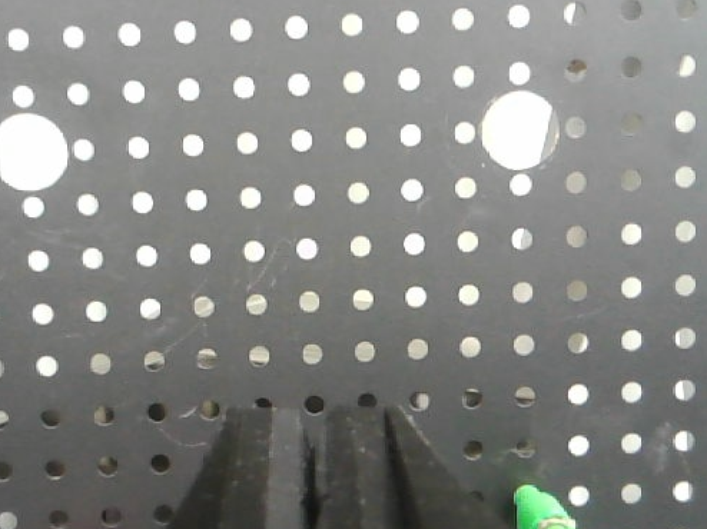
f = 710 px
Query: Can you tell how far the spot at [110, 43] is from the camera?
Options: 199.2 cm | 92.3 cm | 42.8 cm | 19.8 cm
Result: 19.8 cm
Query: Can you tell how far the spot at [450, 10] is from the camera?
Options: 11.5 cm | 36.2 cm | 20.4 cm
Result: 20.4 cm
Query: Can you tell how far the spot at [677, 190] is from the camera?
Options: 12.1 cm | 36.8 cm | 7.0 cm | 21.2 cm
Result: 21.2 cm
Query: Can you tell how far the spot at [401, 160] is from the camera?
Options: 20.6 cm | 36.0 cm
Result: 20.6 cm
Query: Can you tell how far the spot at [537, 505] is from the camera?
Options: 20.5 cm | 9.9 cm | 2.3 cm | 4.8 cm
Result: 20.5 cm
Query: Can you tell how far the spot at [491, 493] is from the camera?
Options: 88.8 cm | 10.4 cm | 43.4 cm | 21.2 cm
Result: 21.2 cm
